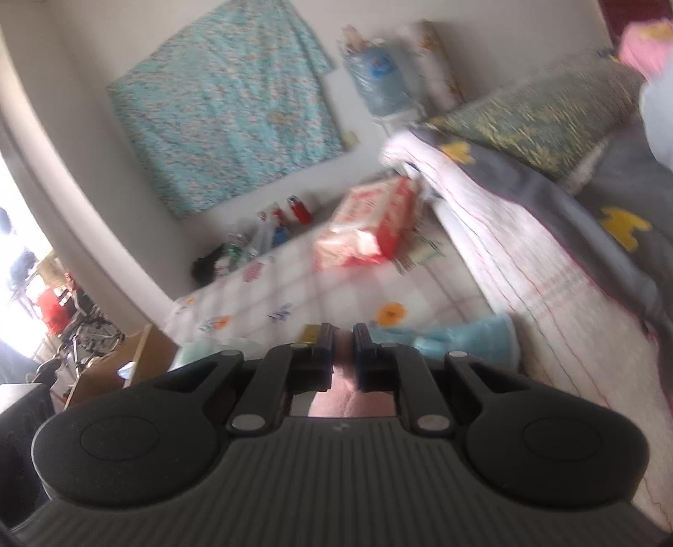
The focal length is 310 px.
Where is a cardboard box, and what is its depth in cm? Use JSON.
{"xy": [152, 352], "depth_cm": 40.9}
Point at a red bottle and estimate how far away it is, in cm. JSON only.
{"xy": [298, 208], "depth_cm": 184.4}
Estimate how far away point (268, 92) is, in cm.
156.6
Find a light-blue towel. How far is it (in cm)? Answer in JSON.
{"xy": [225, 111], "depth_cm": 160.0}
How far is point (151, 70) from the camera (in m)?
1.415
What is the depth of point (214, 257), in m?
1.947
